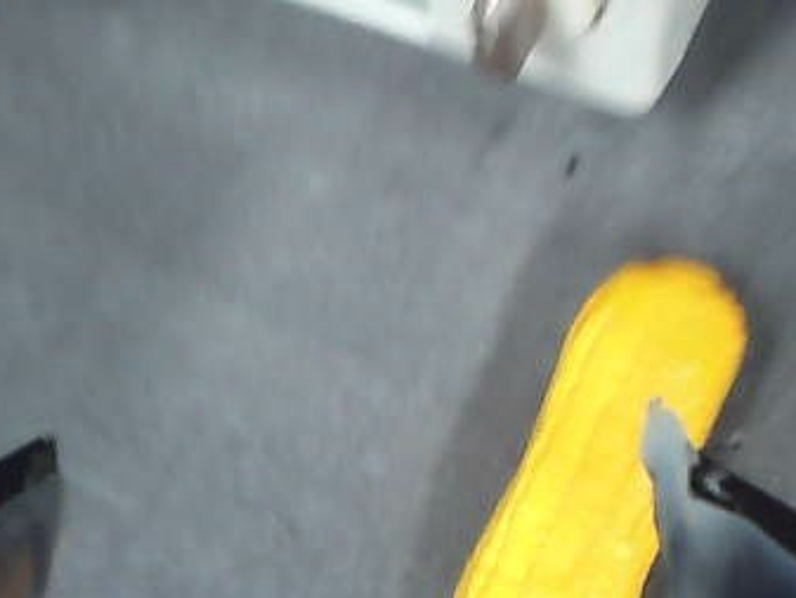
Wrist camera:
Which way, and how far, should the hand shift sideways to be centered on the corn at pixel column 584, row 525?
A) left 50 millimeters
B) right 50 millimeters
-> B)
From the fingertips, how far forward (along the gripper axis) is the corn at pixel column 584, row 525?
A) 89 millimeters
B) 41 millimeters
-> A)
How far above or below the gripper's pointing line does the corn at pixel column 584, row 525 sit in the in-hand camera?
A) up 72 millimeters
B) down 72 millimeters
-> B)
